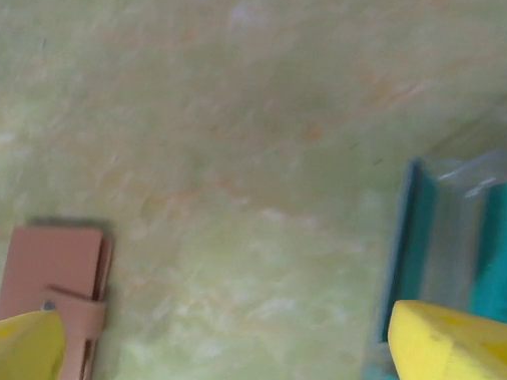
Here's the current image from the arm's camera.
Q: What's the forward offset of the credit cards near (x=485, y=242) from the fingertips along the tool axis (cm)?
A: 8.3
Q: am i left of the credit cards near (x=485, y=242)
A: Yes.
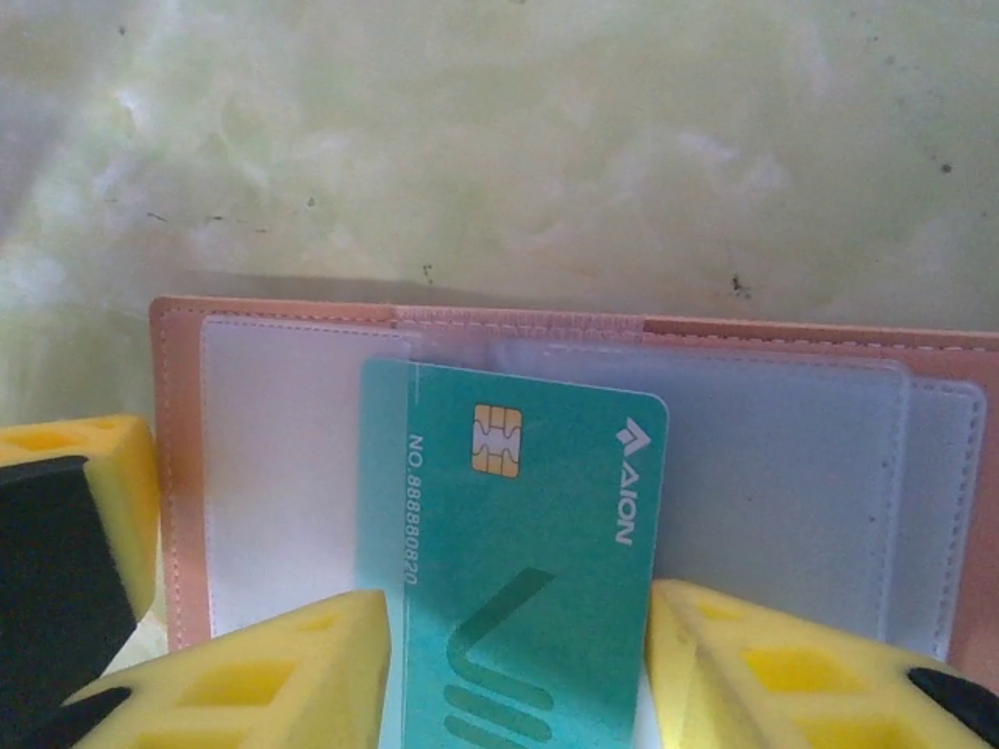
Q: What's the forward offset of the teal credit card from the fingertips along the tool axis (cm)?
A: 0.7
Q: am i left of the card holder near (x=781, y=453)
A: Yes.
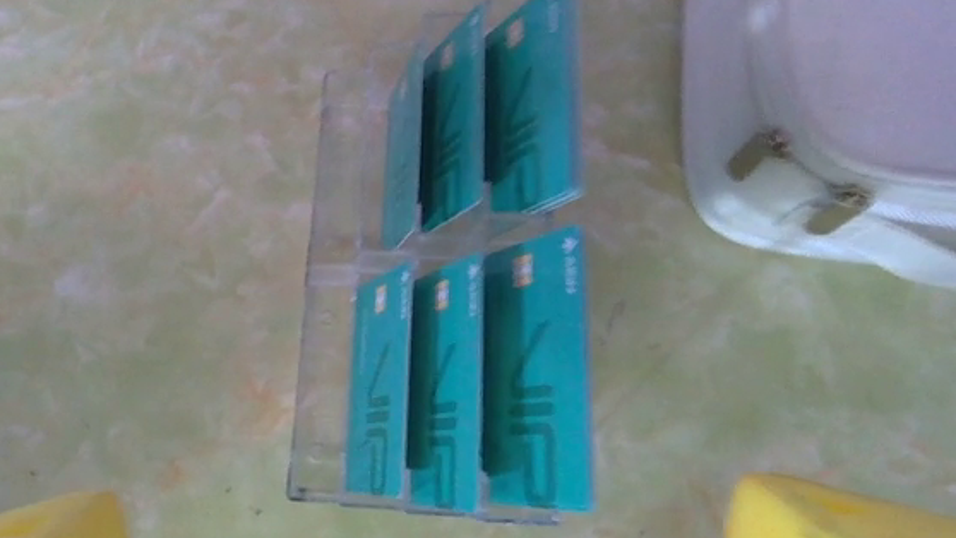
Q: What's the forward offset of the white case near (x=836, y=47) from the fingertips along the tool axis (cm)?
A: 19.3
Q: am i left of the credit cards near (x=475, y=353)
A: Yes.
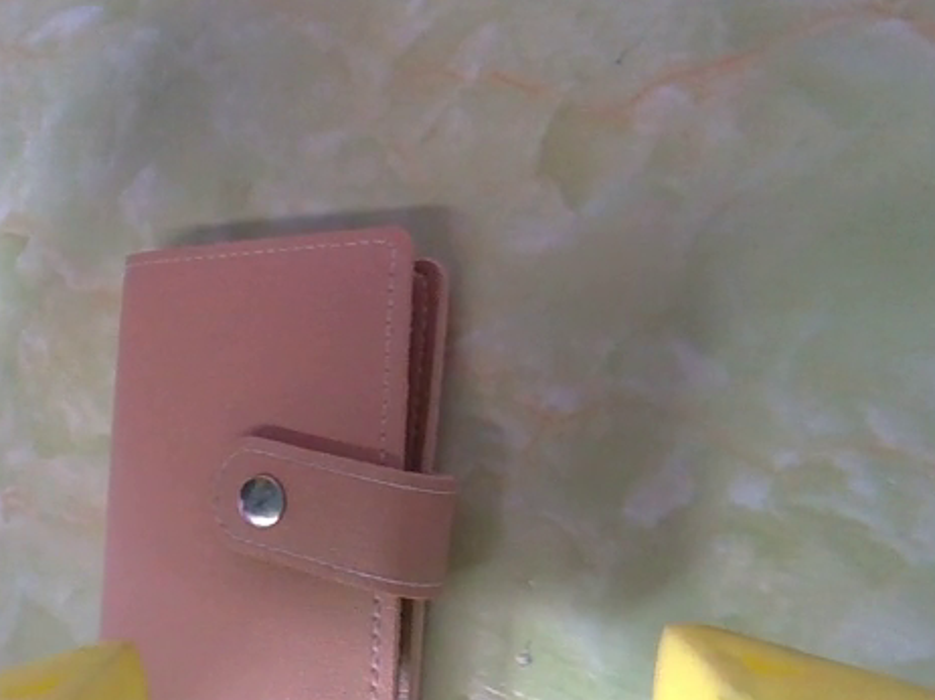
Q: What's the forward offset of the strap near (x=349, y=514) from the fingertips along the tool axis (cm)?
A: 4.6
